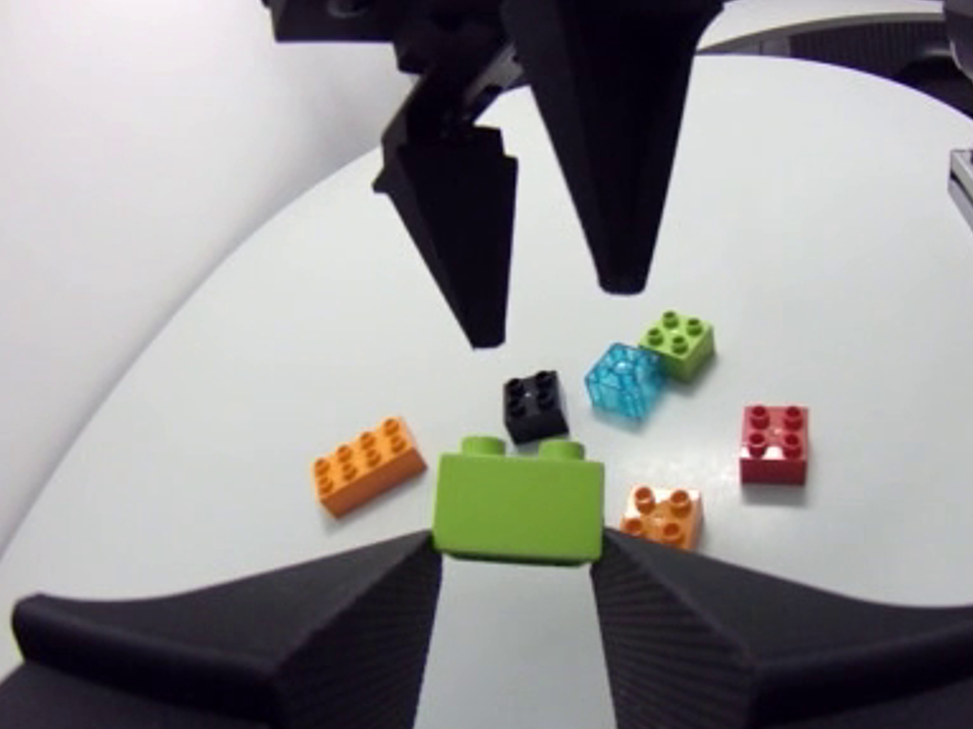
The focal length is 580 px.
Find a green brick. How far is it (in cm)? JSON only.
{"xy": [519, 504], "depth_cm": 10.7}
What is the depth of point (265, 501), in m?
0.349
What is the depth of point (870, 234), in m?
0.339
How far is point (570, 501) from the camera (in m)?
0.107
